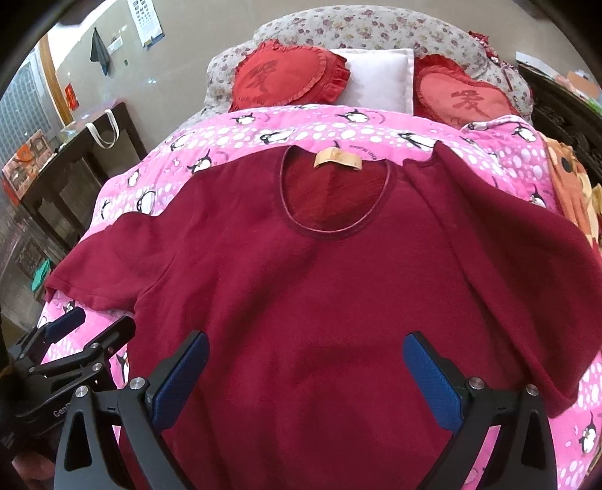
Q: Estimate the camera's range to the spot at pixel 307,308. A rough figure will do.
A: About 171 millimetres from the camera.
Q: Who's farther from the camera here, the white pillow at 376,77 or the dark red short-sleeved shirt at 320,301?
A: I'd go with the white pillow.
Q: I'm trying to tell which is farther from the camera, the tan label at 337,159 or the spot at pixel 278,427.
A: Looks like the tan label at 337,159.
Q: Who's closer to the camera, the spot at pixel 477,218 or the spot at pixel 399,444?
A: The spot at pixel 399,444 is nearer the lens.
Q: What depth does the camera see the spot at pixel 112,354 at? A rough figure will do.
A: It's about 111 millimetres away.
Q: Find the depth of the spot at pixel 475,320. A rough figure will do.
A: Roughly 131 millimetres.
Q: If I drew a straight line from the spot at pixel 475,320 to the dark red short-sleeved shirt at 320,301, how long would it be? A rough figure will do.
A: It's about 120 millimetres.
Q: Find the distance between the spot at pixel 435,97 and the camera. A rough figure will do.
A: Somewhere near 476 millimetres.
